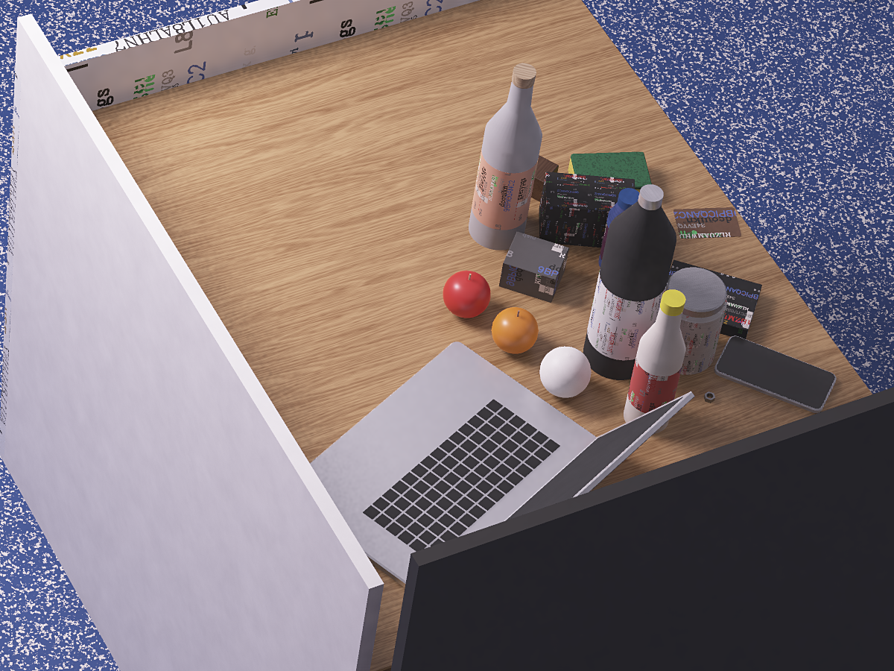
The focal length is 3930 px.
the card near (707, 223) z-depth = 17.6 ft
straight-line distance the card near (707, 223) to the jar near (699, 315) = 1.0 ft
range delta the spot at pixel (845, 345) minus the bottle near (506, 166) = 3.4 ft
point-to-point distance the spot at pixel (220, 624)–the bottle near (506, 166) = 2.3 ft
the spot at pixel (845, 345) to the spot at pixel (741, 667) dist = 4.2 ft
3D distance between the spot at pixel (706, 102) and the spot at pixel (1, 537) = 4.9 ft
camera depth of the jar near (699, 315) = 16.7 ft
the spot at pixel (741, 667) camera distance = 16.4 ft
